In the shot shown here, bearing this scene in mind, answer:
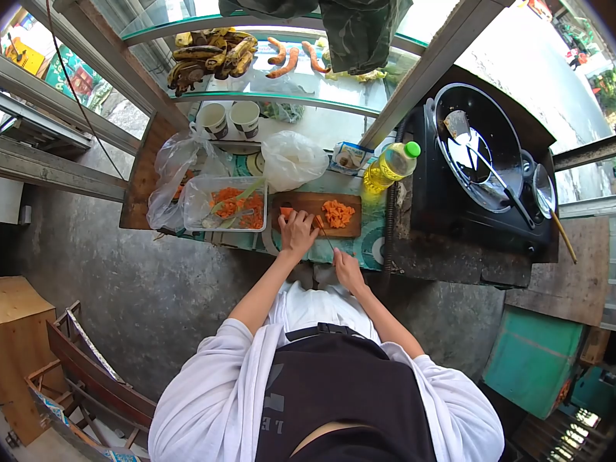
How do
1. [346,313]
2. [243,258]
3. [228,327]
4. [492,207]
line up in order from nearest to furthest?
1. [228,327]
2. [346,313]
3. [492,207]
4. [243,258]

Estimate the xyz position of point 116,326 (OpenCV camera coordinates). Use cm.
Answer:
(-150.4, 74.1, 128.6)

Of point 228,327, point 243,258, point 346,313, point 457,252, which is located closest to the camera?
point 228,327

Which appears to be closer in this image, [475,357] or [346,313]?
[346,313]

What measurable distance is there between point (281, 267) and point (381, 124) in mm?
354

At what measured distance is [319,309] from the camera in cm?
42.7

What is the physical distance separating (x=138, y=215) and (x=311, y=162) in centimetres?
45.1

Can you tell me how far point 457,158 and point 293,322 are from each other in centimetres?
232.4

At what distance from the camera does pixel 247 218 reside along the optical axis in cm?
60.9

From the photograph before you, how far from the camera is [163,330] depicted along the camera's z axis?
132.0 cm

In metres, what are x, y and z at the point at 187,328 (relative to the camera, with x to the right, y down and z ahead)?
(-0.785, 0.639, 1.312)

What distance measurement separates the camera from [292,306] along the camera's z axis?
44.8cm

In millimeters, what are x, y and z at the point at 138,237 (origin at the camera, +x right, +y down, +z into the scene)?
(-1188, 36, 1348)

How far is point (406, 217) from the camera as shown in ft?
2.104

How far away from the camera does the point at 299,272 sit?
128.1 cm

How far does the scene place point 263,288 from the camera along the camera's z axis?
0.439 metres

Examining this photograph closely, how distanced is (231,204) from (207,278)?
0.961 m

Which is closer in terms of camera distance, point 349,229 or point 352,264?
point 352,264

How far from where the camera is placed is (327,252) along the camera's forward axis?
632mm

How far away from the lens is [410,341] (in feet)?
1.292

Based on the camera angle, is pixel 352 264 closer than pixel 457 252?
Yes

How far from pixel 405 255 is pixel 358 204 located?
0.200 m

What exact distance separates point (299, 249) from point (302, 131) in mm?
320
